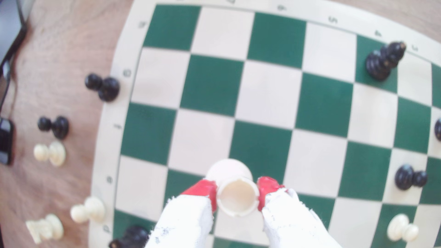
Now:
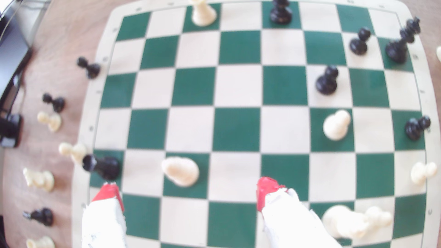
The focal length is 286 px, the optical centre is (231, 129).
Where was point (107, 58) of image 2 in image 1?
[129, 72]
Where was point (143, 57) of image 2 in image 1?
[188, 86]
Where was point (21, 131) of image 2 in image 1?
[14, 146]
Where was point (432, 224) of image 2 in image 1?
out of view
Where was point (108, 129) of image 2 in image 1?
[136, 188]
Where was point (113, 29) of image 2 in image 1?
[139, 24]
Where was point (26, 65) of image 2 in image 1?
[18, 49]
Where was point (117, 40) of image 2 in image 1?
[145, 44]
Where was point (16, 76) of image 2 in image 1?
[6, 63]
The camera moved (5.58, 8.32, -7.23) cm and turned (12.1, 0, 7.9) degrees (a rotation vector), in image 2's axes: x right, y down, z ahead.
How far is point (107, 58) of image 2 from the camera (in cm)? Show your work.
In image 1: (129, 72)
Lens distortion: too large to triangulate
Depth: about 25.9 cm
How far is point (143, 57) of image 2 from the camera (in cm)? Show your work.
In image 1: (188, 86)
Lens distortion: too large to triangulate
Depth: about 25.1 cm
